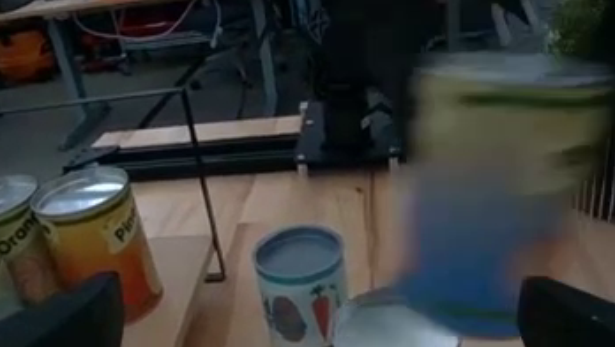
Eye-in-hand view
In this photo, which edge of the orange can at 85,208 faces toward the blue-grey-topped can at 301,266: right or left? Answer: Right.
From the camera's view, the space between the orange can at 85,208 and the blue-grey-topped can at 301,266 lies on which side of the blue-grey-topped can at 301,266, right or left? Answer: Left.
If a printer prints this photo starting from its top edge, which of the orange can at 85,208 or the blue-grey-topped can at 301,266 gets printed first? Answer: The orange can.
